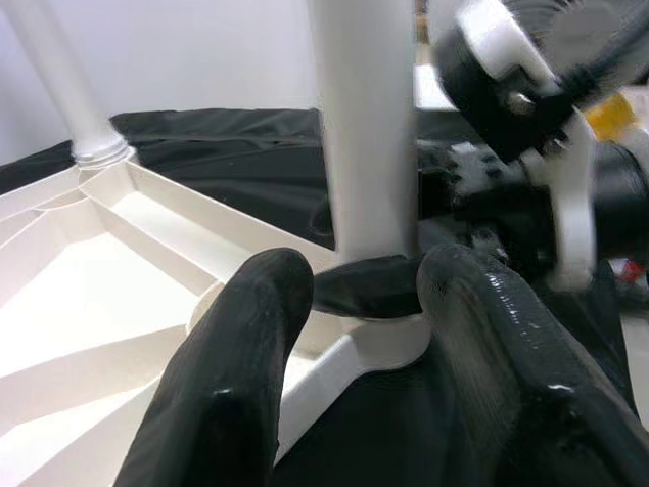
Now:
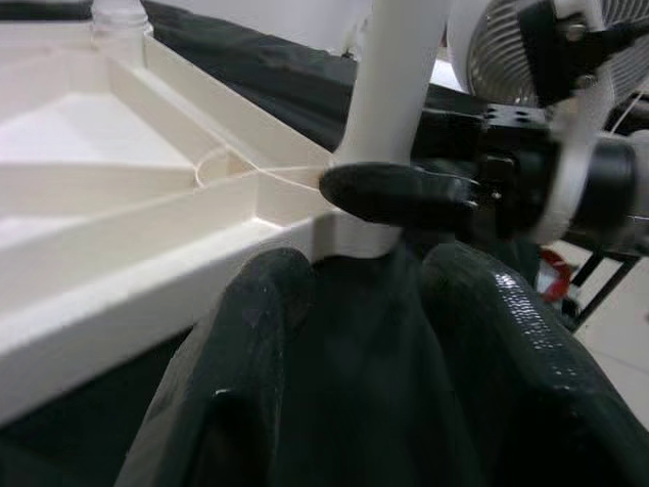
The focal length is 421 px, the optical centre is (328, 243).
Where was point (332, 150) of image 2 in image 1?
[333, 249]
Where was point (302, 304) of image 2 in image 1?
on the gripper
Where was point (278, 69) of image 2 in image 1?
[268, 150]
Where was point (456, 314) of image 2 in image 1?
on the gripper
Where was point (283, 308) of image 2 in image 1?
on the gripper
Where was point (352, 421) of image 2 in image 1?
out of view
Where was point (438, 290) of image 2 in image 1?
on the gripper
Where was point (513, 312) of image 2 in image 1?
on the gripper
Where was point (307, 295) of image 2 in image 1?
on the gripper
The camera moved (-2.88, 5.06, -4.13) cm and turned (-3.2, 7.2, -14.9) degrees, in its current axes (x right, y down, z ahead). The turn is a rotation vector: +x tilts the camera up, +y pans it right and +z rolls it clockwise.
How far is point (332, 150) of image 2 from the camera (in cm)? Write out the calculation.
Same point in image 1: (333, 249)
Lens distortion: small
Corrected for the turn = (333, 249) rotated by (3.2, -7.2, 14.9) degrees = (282, 220)
Parallax in y = 220 − 150 = 70 px
Pixels from centre = 220 − 243 = -23 px
Depth = (focal length × move down − pixels from centre × move ahead) / parallax = (421 × 5.06 − (-23) × (-4.13)) / 70 = (2130.26 − 94.99) / 70 = 2035.27 / 70 = 29.1 cm
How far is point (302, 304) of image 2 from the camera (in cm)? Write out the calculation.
Same point in image 1: it moves with the camera, so can't triangulate
Depth ≈ 9.0 cm
